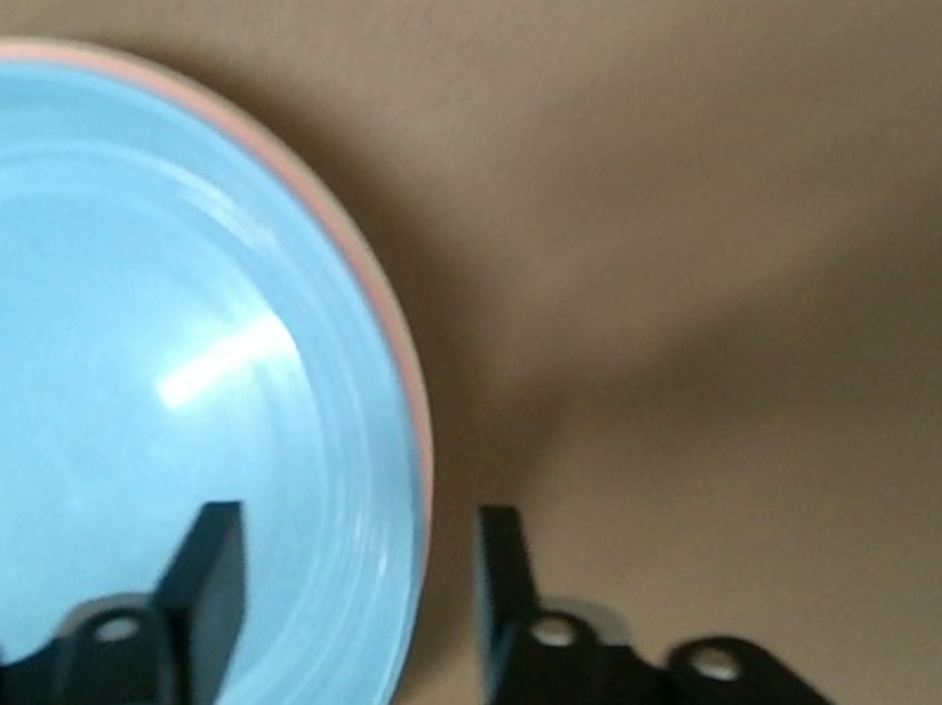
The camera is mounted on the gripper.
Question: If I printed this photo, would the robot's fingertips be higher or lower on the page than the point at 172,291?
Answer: lower

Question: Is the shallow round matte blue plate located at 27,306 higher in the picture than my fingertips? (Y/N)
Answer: Y

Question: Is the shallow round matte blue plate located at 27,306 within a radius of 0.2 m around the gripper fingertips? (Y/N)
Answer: Y

